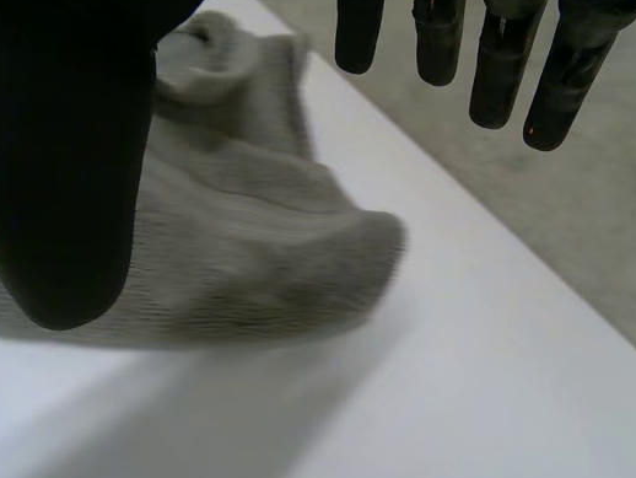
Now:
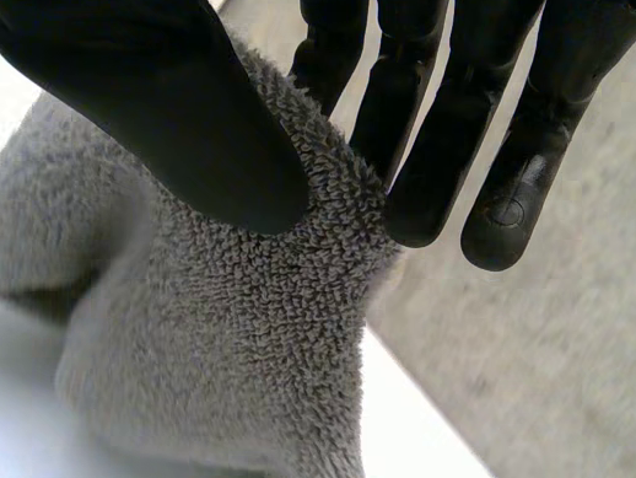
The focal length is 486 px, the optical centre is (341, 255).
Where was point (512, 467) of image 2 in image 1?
[555, 241]
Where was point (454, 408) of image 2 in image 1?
[491, 190]
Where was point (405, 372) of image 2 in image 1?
[436, 160]
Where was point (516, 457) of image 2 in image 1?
[558, 230]
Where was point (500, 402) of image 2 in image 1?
[540, 175]
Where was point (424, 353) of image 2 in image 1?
[454, 136]
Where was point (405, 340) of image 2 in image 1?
[433, 127]
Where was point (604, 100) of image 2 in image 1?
out of view
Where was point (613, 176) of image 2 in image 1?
out of view
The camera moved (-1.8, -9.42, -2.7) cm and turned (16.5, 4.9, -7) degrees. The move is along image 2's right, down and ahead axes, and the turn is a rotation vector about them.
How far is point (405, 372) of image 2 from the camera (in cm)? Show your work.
Same point in image 1: (436, 160)
Lens distortion: small
Corrected for the turn = (436, 160) rotated by (-16.5, -4.9, 7) degrees = (395, 311)
Parallax in y = 311 - 372 = -61 px
Pixels from centre = 311 - 255 = 56 px
Depth = (focal length · move down - pixels from centre · move ahead) / parallax = (486 · (-9.42) - 56 · (-2.7)) / (-61) = (-4578.12 - (-151.2)) / (-61) = -4426.92 / (-61) = 72.6 cm
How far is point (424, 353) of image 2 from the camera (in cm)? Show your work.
Same point in image 1: (454, 136)
Lens distortion: small
Corrected for the turn = (454, 136) rotated by (-16.5, -4.9, 7) degrees = (413, 290)
Parallax in y = 290 - 353 = -63 px
Pixels from centre = 290 - 255 = 35 px
Depth = (focal length · move down - pixels from centre · move ahead) / parallax = (486 · (-9.42) - 35 · (-2.7)) / (-63) = (-4578.12 - (-94.5)) / (-63) = -4483.62 / (-63) = 71.2 cm
